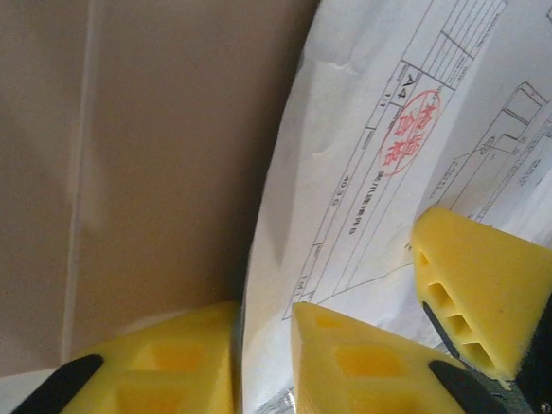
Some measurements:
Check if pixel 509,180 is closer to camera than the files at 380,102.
no
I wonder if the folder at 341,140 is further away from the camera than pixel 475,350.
no
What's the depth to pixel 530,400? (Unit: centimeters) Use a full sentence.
From the viewpoint of this photo, pixel 530,400 is 12.5 cm away.
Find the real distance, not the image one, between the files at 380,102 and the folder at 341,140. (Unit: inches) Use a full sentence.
The estimated distance from the folder at 341,140 to the files at 380,102 is 0.5 in.
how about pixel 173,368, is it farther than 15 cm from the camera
no
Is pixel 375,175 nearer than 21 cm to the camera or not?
yes
